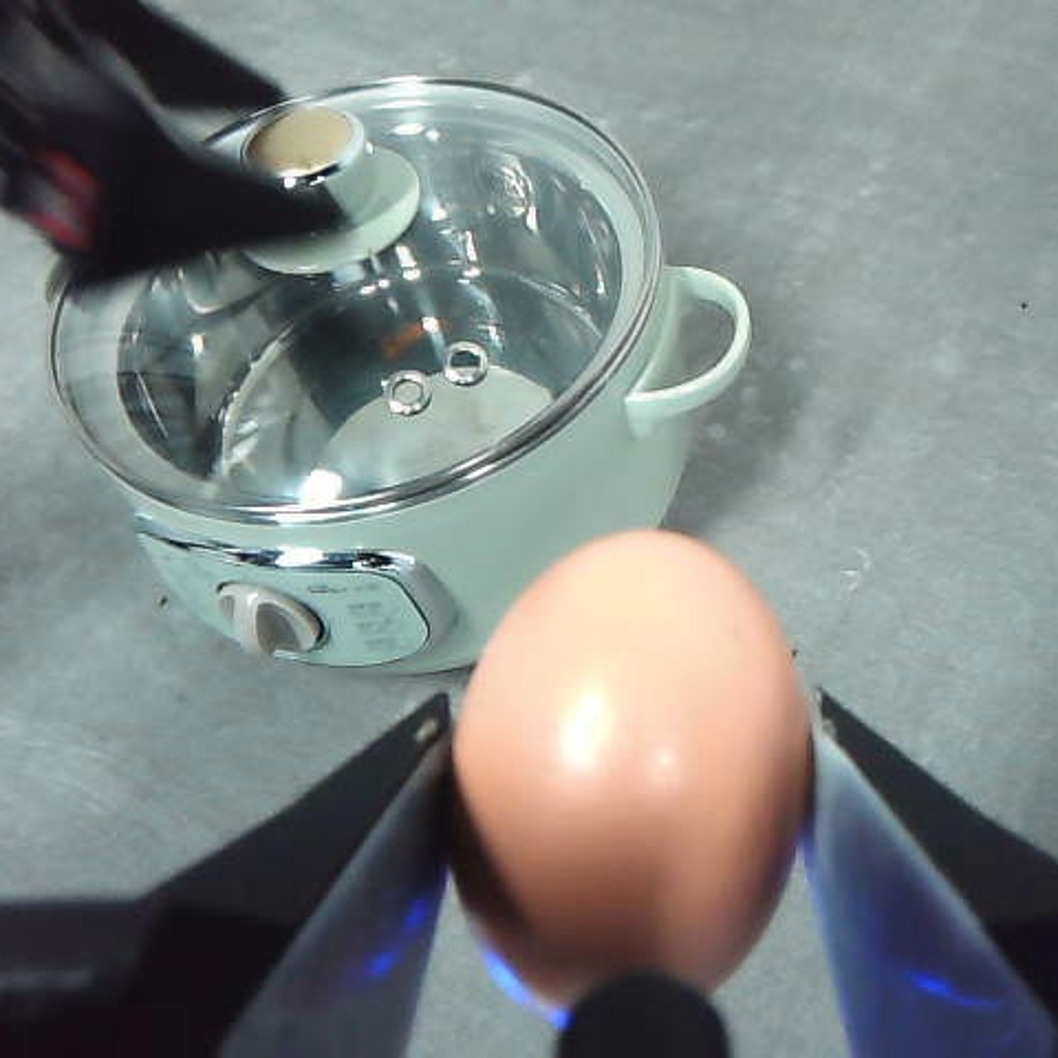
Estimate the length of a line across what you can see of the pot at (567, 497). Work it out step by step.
Real span: about 23.6 cm
Edge pixels: (143, 547), (639, 176)
Apparent span = sqrt((639 - 143)^2 + (547 - 176)^2) = 619 px
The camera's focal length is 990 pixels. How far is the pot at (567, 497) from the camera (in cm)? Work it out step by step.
Depth = focal length * real span / apparent span = 990 * 23.6 / 619 = 37.7 cm
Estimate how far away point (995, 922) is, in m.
0.08
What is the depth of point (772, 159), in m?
0.61
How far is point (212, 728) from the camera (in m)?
0.44
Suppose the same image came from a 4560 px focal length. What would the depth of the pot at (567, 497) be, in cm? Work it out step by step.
Depth = focal length * real span / apparent span = 4560 * 23.6 / 619 = 173.9 cm
